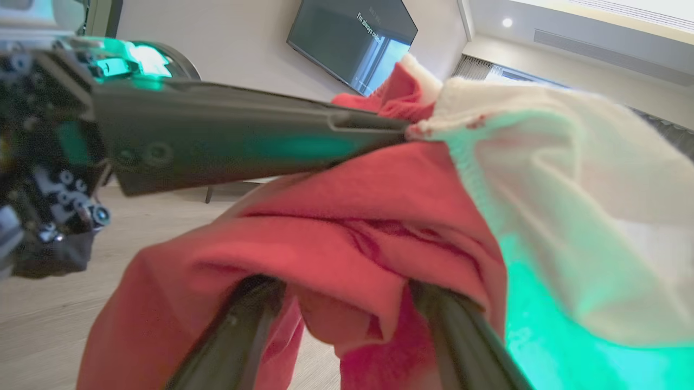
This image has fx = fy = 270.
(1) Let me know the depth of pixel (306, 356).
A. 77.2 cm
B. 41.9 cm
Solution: A
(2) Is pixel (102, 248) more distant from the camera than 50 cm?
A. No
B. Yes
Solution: B
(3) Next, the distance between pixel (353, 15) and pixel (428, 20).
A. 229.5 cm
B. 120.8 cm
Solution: B
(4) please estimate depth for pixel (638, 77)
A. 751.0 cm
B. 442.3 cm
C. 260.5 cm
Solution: C
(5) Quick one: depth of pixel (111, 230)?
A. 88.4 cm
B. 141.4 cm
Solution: A
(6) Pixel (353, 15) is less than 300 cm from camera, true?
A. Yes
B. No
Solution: A
